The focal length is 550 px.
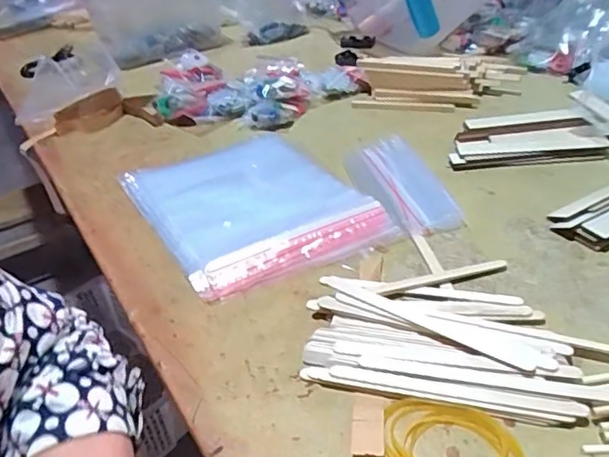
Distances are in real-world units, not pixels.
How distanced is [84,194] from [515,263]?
1.447 feet

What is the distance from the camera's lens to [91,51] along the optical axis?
1.113m

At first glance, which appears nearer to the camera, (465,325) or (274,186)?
(465,325)

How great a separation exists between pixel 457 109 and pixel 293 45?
17.02 inches

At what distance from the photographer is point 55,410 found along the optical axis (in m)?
0.310

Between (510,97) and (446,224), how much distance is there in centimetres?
33.4

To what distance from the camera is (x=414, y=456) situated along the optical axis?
314 millimetres

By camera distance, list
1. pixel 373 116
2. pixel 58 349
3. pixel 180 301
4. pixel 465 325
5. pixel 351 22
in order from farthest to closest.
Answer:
pixel 351 22 > pixel 373 116 > pixel 180 301 > pixel 465 325 > pixel 58 349

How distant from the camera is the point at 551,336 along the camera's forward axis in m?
0.369

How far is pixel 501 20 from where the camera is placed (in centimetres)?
91.3

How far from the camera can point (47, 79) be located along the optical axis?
97.6 cm

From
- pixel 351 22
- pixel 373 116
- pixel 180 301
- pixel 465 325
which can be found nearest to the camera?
pixel 465 325

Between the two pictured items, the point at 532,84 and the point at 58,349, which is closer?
the point at 58,349

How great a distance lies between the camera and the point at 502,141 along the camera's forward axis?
0.610 meters

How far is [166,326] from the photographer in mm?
428

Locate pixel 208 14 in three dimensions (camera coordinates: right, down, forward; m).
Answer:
(-0.185, -0.412, 1.080)

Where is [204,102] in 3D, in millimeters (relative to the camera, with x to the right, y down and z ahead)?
(-138, -174, 777)

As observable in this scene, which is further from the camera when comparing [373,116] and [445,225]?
[373,116]

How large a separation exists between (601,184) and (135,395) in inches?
18.35

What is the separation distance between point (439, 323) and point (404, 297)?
0.139 feet

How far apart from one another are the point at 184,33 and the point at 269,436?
2.951 feet

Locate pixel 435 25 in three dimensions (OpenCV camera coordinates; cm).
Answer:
(20.3, -31.4, 84.8)

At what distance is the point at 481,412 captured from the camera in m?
0.331
